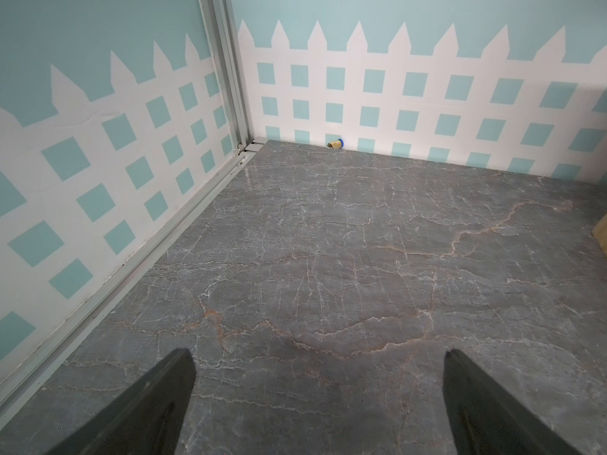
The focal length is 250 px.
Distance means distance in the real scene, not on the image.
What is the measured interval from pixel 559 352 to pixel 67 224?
1.446ft

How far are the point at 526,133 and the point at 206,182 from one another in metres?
0.500

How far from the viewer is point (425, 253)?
25.6 centimetres

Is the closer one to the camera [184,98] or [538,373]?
[538,373]

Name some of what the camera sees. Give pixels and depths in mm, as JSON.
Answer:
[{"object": "table", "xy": [340, 256], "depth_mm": 259}]

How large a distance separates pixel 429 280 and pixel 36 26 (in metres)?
0.390

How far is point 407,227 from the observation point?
0.282 meters

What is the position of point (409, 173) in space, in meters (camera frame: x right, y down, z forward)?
(0.153, -0.072, 0.354)

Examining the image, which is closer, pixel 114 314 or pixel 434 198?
pixel 114 314

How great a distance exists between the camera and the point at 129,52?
28.4 centimetres

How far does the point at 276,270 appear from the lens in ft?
0.824

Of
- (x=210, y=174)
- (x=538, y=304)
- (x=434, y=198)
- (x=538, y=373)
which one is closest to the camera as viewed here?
(x=538, y=373)

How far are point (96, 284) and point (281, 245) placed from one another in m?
0.216

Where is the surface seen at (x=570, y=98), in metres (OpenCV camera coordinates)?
(0.351, -0.158, 0.311)

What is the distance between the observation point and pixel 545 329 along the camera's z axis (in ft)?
0.642

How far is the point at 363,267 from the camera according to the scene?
24.8 cm

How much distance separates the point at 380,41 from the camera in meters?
0.344

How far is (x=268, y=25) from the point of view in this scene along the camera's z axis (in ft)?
1.241
